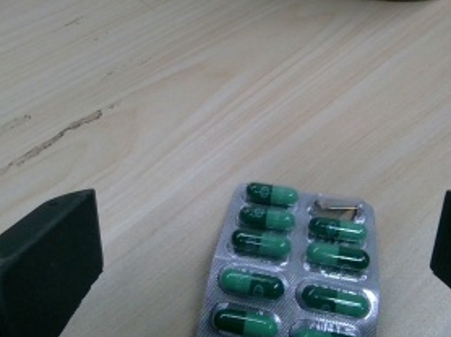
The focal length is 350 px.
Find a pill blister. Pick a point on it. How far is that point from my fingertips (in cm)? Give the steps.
Where the fingertips would meet: at (265, 201), depth ≈ 11.4 cm
Pill blister: at (289, 316), depth ≈ 12.1 cm
Forward = object depth - fingertip depth = 12.1 - 11.4 = 0.7 cm
Right of the fingertips ≈ 0.9 cm
Down from the fingertips ≈ 4.0 cm
Straight-line distance = √(forward² + right² + down²) = √(0.7² + 0.9² + 4.0²) = 4.2 cm
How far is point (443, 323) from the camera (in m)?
0.125
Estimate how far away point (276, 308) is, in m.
0.122
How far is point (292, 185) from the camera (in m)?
0.157
